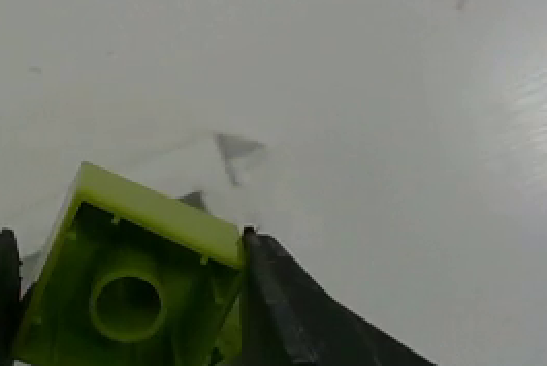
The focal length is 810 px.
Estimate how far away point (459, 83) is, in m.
0.37
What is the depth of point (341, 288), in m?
0.38
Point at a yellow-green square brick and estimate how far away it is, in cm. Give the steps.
Pixel: (139, 284)
Opposite edges: (46, 258), (219, 327)
Span in the image = sqrt((219 - 46)**2 + (327 - 258)**2) = 186 px
Real span ~ 3.1 cm
Depth = focal length * real span / span in the image = 810 * 3.1 / 186 = 13.5 cm
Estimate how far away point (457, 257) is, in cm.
36.6
